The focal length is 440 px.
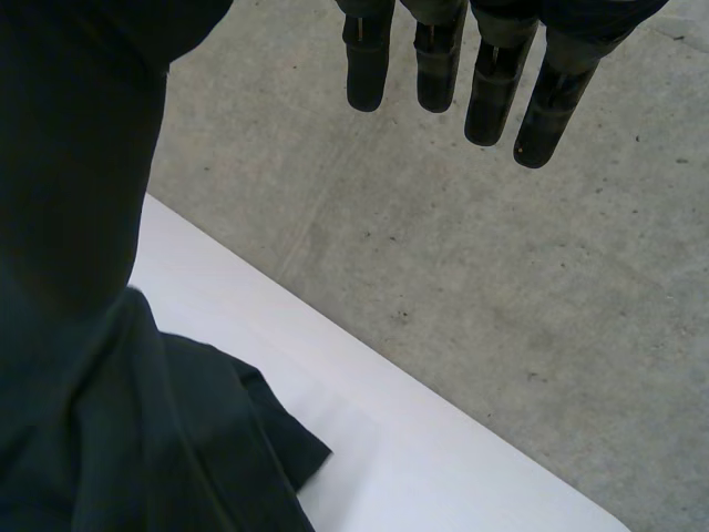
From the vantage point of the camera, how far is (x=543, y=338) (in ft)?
2.021

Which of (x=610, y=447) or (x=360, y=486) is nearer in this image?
(x=360, y=486)

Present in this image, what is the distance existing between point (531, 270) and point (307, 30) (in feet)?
1.610

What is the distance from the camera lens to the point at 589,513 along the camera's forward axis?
60.3 cm

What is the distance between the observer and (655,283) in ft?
1.829

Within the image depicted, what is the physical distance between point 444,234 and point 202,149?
17.33 inches

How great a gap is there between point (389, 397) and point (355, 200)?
0.298 m

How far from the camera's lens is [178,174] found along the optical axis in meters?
0.777

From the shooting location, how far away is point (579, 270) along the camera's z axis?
23.12 inches

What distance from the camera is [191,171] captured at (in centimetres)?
76.8

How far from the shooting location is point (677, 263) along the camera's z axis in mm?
546

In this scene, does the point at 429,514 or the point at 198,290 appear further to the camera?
the point at 198,290

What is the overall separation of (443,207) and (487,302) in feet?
0.497

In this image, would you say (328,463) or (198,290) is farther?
(198,290)

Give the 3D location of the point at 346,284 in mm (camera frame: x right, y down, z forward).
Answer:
(-7, 35, 702)

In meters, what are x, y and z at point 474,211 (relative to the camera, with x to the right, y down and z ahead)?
(0.177, -0.073, 0.623)

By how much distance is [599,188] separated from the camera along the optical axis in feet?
1.851

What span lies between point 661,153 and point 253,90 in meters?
0.589

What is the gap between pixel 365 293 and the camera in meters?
0.693

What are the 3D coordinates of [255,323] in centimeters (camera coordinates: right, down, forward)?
(-13.3, 8.5, 61.3)

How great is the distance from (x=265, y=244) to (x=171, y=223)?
0.163 meters
